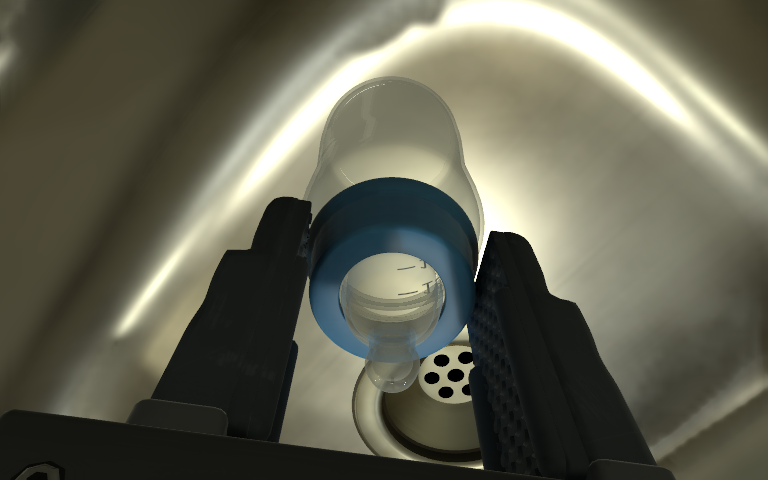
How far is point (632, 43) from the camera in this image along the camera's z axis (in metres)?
0.220

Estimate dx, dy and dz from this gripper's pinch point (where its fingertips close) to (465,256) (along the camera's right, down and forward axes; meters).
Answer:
(0.017, -0.002, -0.017)

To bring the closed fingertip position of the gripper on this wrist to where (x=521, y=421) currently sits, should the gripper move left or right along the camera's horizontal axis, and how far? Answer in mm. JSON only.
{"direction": "right", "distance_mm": 22}

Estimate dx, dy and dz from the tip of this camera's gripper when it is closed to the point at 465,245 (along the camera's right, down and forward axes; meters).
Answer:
(0.018, -0.004, -0.011)

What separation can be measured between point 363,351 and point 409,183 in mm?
44

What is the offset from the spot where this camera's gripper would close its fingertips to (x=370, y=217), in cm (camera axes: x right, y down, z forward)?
(-0.5, -1.1, -1.9)

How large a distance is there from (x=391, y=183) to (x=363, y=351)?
0.141ft

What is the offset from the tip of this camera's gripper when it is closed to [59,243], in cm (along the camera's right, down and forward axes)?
(-10.0, -0.5, 2.2)

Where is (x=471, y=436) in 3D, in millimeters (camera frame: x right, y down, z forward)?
(51, 115, 340)

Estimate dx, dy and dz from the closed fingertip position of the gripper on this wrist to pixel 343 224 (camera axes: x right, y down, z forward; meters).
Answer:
(-0.012, -0.009, -0.016)

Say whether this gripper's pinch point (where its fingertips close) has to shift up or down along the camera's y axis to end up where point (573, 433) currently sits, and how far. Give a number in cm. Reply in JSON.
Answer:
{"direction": "down", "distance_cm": 2.4}

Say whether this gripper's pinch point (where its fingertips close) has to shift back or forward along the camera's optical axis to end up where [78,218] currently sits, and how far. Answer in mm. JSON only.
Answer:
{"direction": "forward", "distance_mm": 22}

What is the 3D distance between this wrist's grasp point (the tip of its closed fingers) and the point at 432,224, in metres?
0.023

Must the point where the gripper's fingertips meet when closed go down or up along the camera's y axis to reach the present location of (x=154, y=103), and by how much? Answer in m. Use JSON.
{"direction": "up", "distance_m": 0.043}

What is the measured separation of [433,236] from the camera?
132 millimetres

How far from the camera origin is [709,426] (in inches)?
12.40

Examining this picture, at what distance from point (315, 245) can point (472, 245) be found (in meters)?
0.041

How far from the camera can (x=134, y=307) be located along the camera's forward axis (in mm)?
278

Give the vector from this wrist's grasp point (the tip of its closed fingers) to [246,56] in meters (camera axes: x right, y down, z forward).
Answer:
(-0.050, -0.070, 0.051)

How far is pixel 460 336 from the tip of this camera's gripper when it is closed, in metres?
0.147
